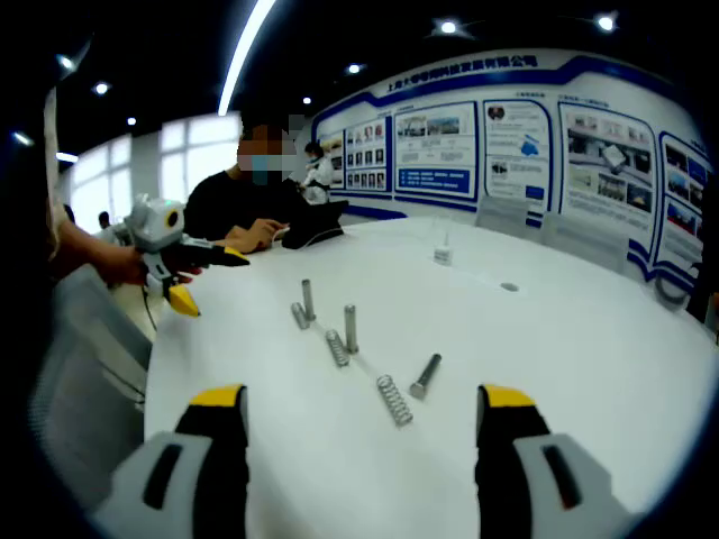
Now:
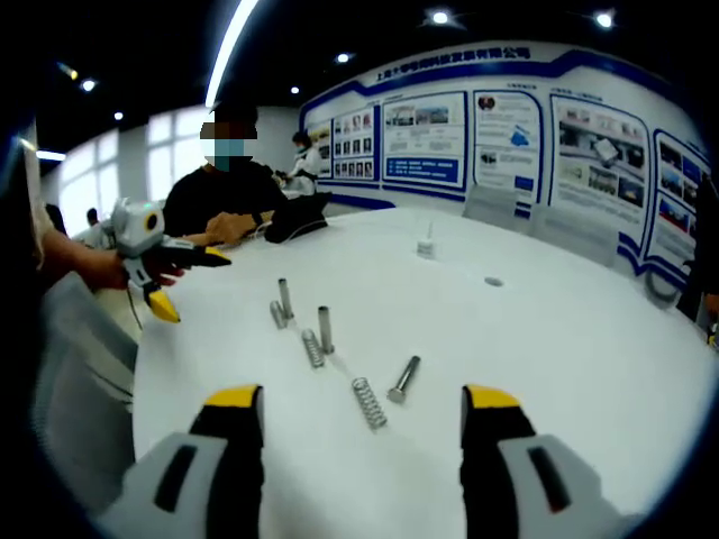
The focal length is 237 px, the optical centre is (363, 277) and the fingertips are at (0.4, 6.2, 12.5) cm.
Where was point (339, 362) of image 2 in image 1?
[363, 361]
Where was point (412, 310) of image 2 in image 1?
[431, 312]
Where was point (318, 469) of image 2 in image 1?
[341, 467]
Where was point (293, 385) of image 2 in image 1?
[316, 383]
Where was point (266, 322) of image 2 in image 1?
[288, 323]
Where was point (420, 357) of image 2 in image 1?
[440, 356]
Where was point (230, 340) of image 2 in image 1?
[251, 339]
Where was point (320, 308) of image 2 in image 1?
[346, 308]
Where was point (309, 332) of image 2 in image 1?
[333, 333]
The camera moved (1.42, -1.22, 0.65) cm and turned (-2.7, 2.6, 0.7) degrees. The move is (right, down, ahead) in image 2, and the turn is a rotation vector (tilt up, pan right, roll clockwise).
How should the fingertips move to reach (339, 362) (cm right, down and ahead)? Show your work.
Same point in image 1: (363, 361)
Lens distortion: too large to triangulate
Estimated depth ≈ 24.4 cm
Right of the camera ≈ -2.5 cm
Down from the camera ≈ 9.1 cm
From the fingertips = (right, down, depth) - fingertips = (-2.5, 9.1, 24.4) - (0.4, 6.2, 12.5) = (-2.9, 2.9, 11.9) cm
Would the fingertips close on that exact spot? no
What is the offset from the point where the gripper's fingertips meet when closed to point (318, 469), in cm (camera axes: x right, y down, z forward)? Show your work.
Same point in image 1: (341, 467)
Lens distortion: too large to triangulate
Estimated depth ≈ 13.3 cm
Right of the camera ≈ -3.4 cm
Down from the camera ≈ 14.5 cm
From the fingertips = (right, down, depth) - fingertips = (-3.4, 14.5, 13.3) - (0.4, 6.2, 12.5) = (-3.8, 8.3, 0.8) cm
Would the fingertips close on that exact spot? no
